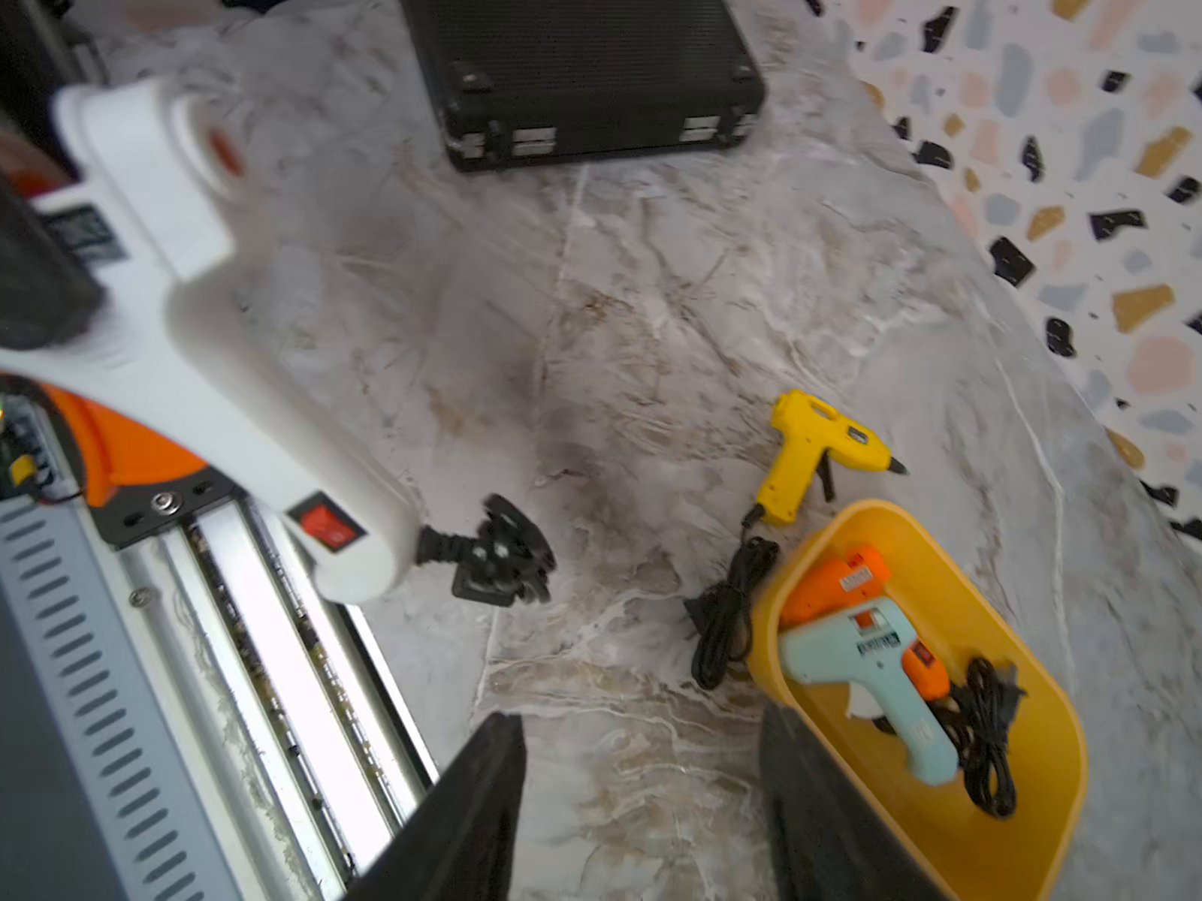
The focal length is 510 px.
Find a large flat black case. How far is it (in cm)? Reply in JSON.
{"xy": [582, 70], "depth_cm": 41.6}
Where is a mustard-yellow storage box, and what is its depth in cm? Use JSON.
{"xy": [1028, 843], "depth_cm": 34.4}
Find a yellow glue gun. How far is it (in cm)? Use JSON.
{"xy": [807, 453], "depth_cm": 41.1}
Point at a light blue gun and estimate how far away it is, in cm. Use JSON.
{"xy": [879, 663], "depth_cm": 34.3}
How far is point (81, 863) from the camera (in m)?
0.251
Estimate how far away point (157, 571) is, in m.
0.291
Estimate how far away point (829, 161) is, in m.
0.558
